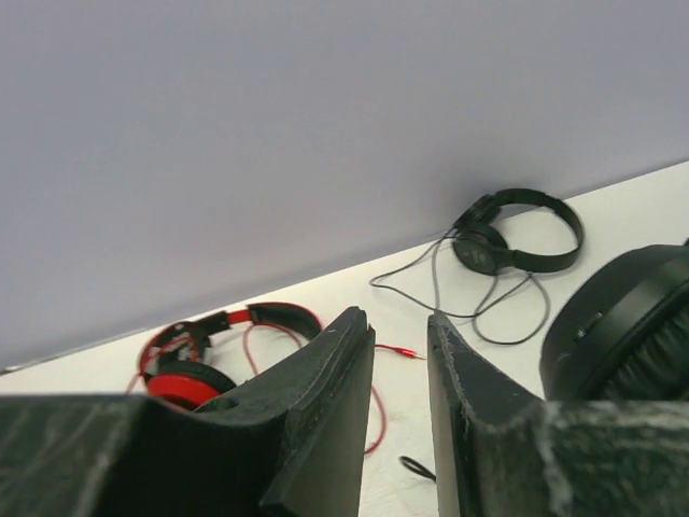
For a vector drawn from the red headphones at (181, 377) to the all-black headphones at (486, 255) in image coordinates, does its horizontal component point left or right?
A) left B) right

B) right

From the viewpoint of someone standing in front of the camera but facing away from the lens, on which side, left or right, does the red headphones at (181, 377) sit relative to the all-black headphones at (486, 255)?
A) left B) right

A) left

